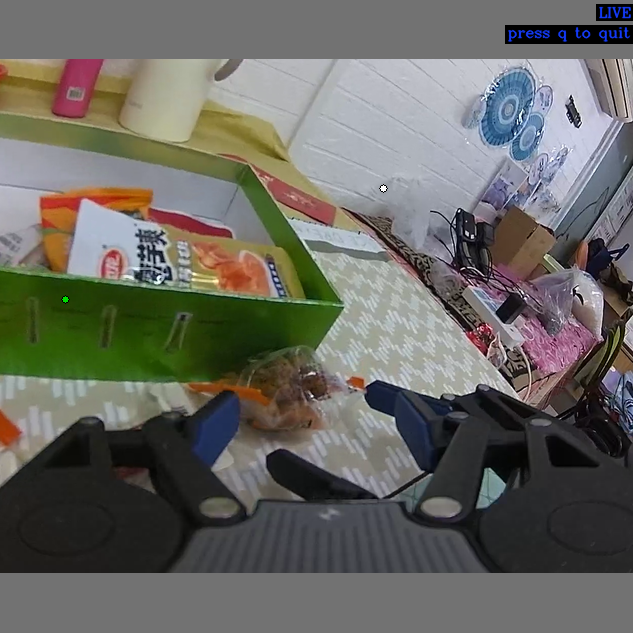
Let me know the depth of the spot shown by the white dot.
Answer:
100.9 centimeters
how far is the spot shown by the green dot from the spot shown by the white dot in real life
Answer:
98.7 centimeters
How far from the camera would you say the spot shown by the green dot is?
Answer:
13.5 centimeters
